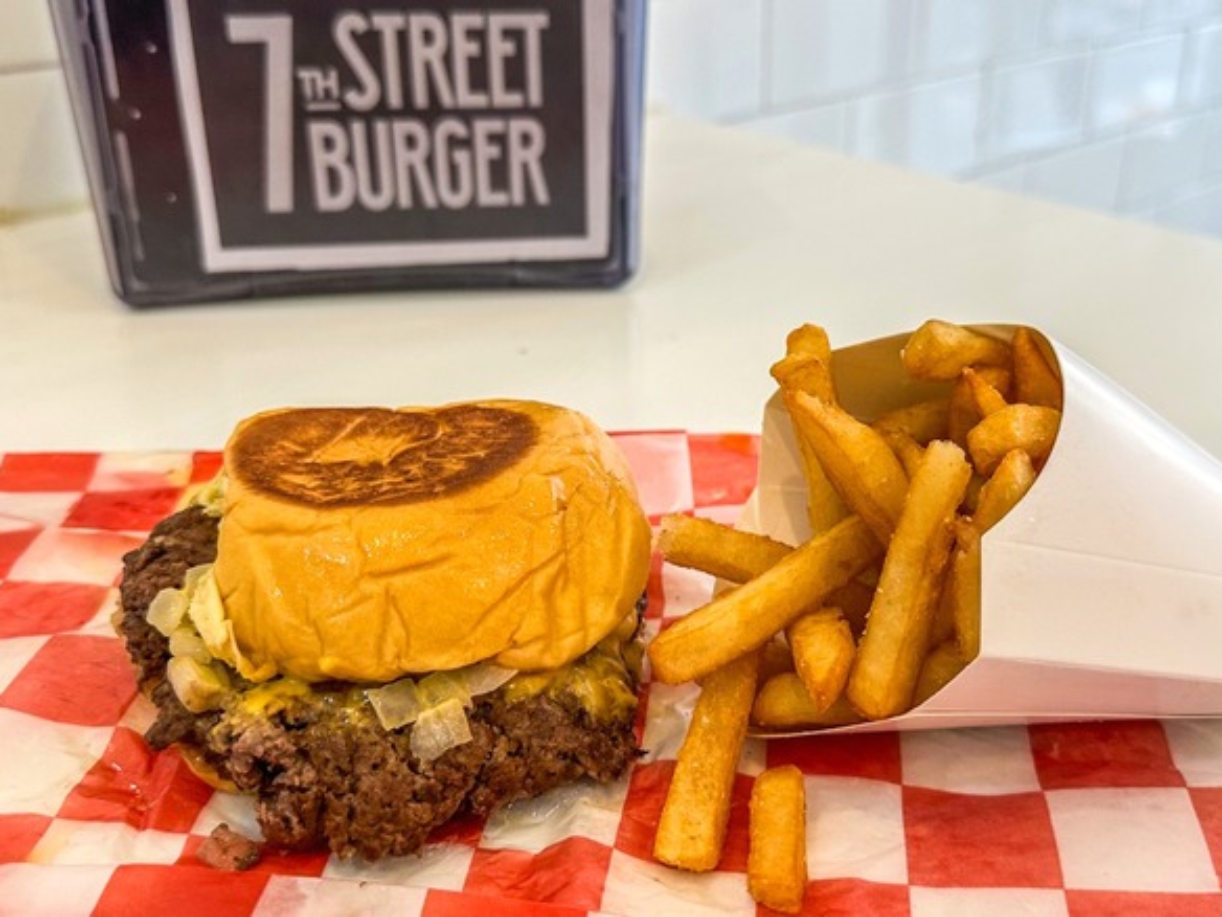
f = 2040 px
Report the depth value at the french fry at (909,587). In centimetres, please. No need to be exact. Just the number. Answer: 41
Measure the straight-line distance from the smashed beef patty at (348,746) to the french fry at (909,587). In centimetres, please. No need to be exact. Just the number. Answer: 12
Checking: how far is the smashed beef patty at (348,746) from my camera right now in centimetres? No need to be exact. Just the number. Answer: 43
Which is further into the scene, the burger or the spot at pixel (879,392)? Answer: spot at pixel (879,392)
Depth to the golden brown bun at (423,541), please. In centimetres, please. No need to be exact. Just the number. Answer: 43
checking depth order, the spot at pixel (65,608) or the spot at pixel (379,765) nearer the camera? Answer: spot at pixel (379,765)
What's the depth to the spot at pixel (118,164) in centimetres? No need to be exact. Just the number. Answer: 64
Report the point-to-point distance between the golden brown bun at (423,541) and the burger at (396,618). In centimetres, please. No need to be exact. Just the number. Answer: 2
